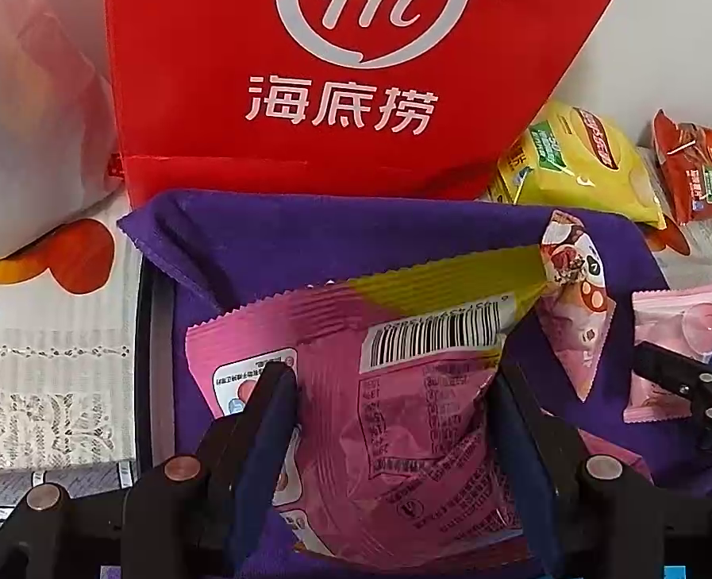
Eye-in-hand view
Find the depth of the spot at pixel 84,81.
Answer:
approx. 9 in
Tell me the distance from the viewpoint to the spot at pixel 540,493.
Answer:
approx. 3 in
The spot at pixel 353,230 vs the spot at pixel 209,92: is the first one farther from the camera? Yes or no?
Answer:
yes
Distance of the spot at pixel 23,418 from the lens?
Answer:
approx. 8 in
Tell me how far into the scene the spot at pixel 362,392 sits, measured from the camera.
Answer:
approx. 4 in
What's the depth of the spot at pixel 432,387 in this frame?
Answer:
approx. 4 in
